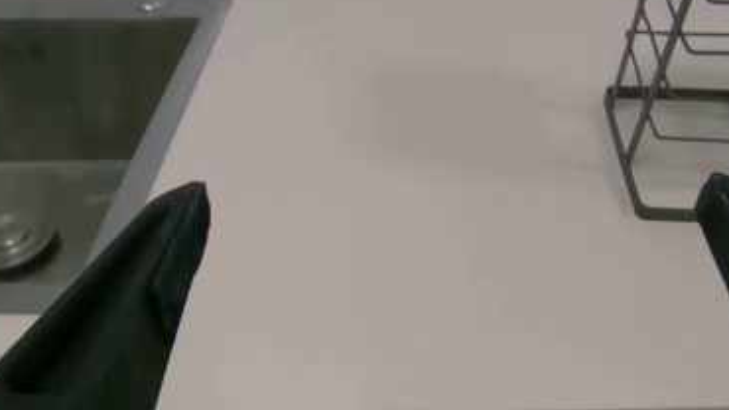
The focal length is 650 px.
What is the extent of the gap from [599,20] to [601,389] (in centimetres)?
42.5

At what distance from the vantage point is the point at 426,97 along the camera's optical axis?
53.0cm

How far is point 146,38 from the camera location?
0.659 m

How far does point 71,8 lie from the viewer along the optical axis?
26.25 inches

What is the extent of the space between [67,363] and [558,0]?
0.663 m

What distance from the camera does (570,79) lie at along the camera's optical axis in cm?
54.4

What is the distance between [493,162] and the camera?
0.464 m

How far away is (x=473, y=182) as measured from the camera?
0.450 metres

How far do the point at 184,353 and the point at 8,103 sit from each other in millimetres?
494

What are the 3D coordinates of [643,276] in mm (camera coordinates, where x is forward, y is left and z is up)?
(378, -171, -44)

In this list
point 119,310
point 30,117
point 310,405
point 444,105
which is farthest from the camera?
point 30,117

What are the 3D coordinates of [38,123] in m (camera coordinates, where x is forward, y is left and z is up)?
(0.724, 0.354, 0.088)

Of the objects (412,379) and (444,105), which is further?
(444,105)

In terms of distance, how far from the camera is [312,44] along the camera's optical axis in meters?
0.601

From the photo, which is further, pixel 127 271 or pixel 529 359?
pixel 529 359

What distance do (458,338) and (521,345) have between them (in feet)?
0.115

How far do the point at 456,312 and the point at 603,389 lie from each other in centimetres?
9.1

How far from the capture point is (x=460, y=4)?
0.655 m

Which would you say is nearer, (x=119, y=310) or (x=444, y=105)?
(x=119, y=310)

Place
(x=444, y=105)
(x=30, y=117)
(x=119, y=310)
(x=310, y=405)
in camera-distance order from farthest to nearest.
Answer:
(x=30, y=117) → (x=444, y=105) → (x=310, y=405) → (x=119, y=310)

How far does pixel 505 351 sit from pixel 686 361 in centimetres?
9.9

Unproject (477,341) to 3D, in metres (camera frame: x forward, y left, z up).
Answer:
(0.348, -0.063, -0.076)

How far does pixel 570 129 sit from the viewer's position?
0.491m
